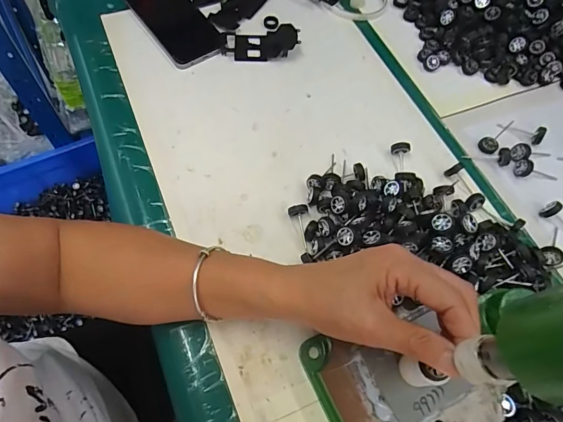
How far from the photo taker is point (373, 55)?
0.515 metres

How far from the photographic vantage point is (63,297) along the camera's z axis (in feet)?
0.965

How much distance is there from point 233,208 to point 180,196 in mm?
58

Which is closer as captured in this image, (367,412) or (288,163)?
(367,412)

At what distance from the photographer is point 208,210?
1.286 feet

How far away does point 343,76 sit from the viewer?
0.490m

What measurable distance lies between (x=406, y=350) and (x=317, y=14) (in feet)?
1.498

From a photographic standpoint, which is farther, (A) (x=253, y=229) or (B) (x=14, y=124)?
(B) (x=14, y=124)

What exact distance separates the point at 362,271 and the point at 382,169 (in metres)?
0.205

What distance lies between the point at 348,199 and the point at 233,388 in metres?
0.200

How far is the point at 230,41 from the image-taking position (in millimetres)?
493

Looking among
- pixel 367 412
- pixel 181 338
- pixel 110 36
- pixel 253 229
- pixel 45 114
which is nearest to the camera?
pixel 367 412

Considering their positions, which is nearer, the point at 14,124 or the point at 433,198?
the point at 433,198

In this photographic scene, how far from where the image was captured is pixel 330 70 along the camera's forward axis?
1.604 ft

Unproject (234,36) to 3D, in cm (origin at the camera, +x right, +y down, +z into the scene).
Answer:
(-6.2, -22.5, 49.6)

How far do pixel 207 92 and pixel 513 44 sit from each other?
1.262 ft

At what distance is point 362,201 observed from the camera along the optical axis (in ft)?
1.247

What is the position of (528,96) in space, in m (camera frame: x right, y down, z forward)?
(0.302, -0.141, 0.506)

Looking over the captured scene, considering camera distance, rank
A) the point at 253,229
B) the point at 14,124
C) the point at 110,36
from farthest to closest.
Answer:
the point at 14,124 > the point at 110,36 > the point at 253,229

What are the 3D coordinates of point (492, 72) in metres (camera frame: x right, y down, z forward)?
(0.261, -0.173, 0.509)

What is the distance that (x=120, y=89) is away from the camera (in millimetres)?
448

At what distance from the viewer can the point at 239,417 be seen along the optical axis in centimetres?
31.3

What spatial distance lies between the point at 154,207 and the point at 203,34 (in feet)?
1.009
